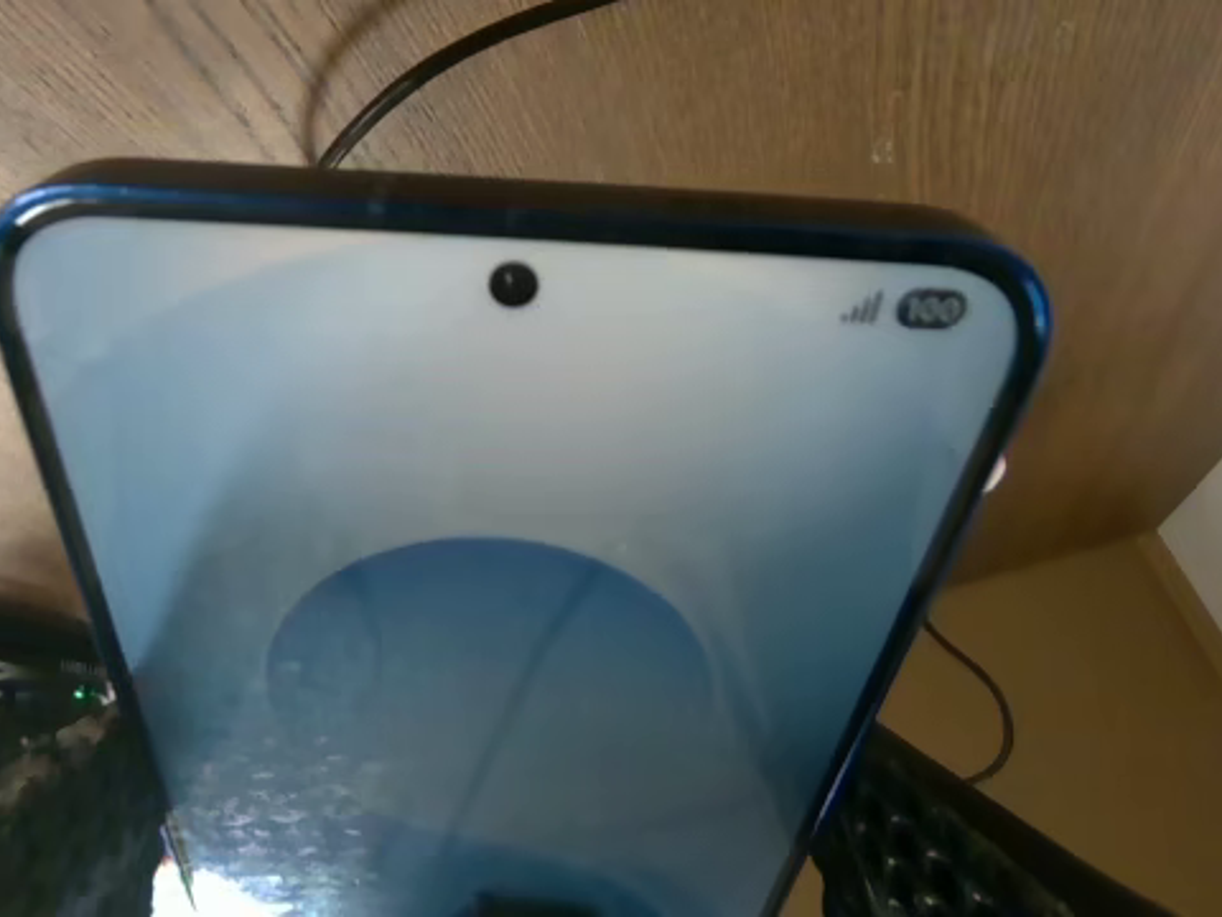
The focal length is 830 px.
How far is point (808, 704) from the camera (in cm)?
7.5
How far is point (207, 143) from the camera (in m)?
0.224
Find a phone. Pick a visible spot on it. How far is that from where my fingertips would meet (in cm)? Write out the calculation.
Where the fingertips would meet: pixel (497, 753), depth ≈ 9.5 cm
Phone: pixel (518, 454), depth ≈ 6.2 cm
Ahead = object depth - fingertip depth = 6.2 - 9.5 = -3.3 cm
Right of the fingertips ≈ 0.2 cm
Down from the fingertips ≈ -3.4 cm
Straight-line distance = √(ahead² + right² + down²) = √((-3.3)² + 0.2² + (-3.4)²) = 4.7 cm
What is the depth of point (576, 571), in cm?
6.8
